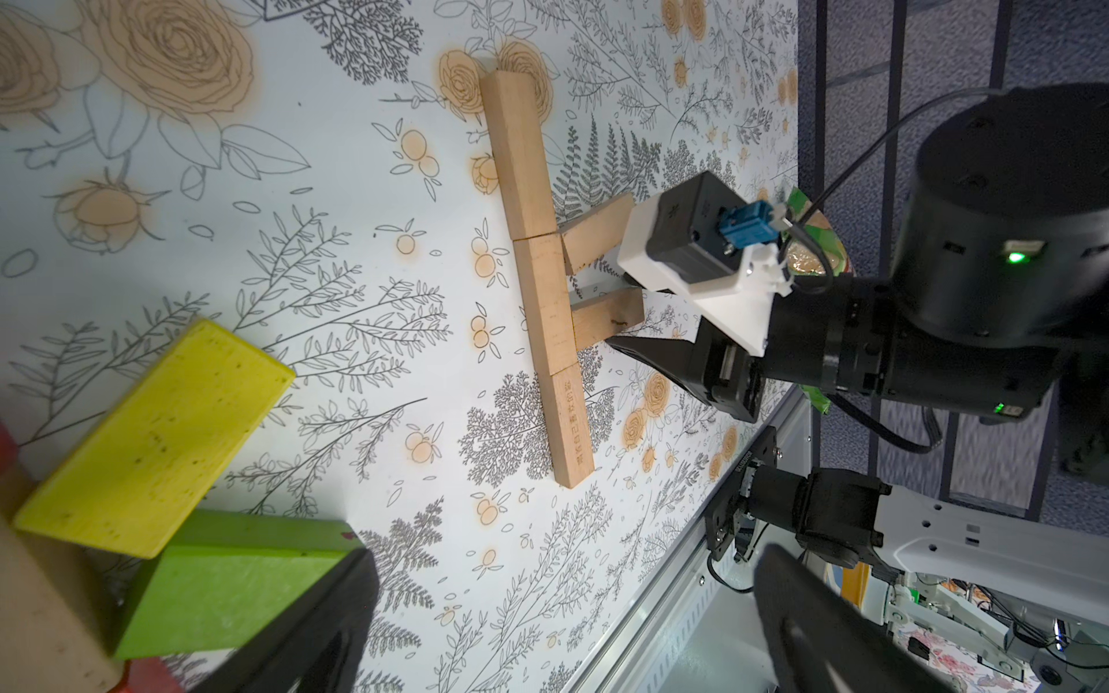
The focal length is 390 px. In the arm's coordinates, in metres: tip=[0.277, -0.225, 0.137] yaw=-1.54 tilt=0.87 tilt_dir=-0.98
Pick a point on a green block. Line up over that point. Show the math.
Green block: at (237, 564)
Going straight down, the gripper lands at: (376, 452)
Offset right in the picture ≈ -0.052 m
Offset up in the picture ≈ -0.015 m
Picture right, in the arm's axes = (cos(yaw), sin(yaw)) = (cos(-1.54), sin(-1.54)) = (0.031, -1.000)
Picture up, in the arm's axes = (-sin(yaw), cos(yaw)) = (1.000, 0.031)
Move = offset right × picture right + offset up × picture up = -0.052 × (0.031, -1.000) + (-0.015) × (1.000, 0.031) = (-0.017, 0.052) m
New position = tip + move = (0.277, -0.225) + (-0.017, 0.052) = (0.260, -0.173) m
Distance to move = √((-0.017)² + 0.052²) = 0.055 m
Lined up to begin with (within 0.02 m)? 0.055 ≥ 0.02, so no
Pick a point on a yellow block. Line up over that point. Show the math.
Yellow block: at (117, 499)
Going straight down, the gripper lands at: (376, 452)
Offset right in the picture ≈ -0.077 m
Offset up in the picture ≈ 0.012 m, after correcting for the viewing angle (in raw pixels, the point is below the landing spot)
Picture right, in the arm's axes = (cos(yaw), sin(yaw)) = (cos(-1.54), sin(-1.54)) = (0.031, -1.000)
Picture up, in the arm's axes = (-sin(yaw), cos(yaw)) = (1.000, 0.031)
Move = offset right × picture right + offset up × picture up = -0.077 × (0.031, -1.000) + 0.012 × (1.000, 0.031) = (0.010, 0.077) m
New position = tip + move = (0.277, -0.225) + (0.010, 0.077) = (0.287, -0.148) m
Distance to move = √(0.010² + 0.077²) = 0.078 m
Lined up to begin with (within 0.02 m)? 0.078 ≥ 0.02, so no
